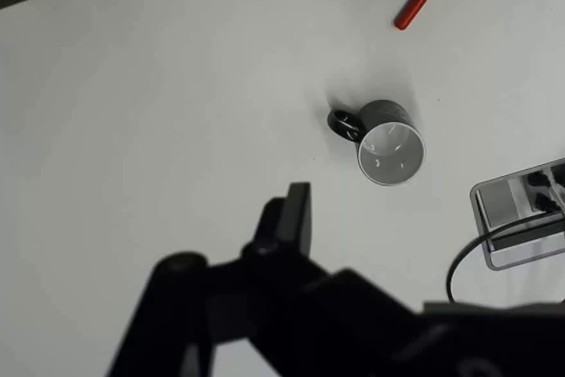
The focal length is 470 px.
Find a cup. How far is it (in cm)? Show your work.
Position in the image: (397, 160)
Edge pixels: (360, 109), (410, 177)
Apparent span = sqrt((410 - 360)^2 + (177 - 109)^2) = 84 px
True span: about 11.4 cm
Depth = focal length * true span / apparent span = 470 * 11.4 / 84 = 63.8 cm
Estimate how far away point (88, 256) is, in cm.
71.3
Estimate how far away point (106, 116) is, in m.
0.64
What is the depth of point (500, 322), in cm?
9.5
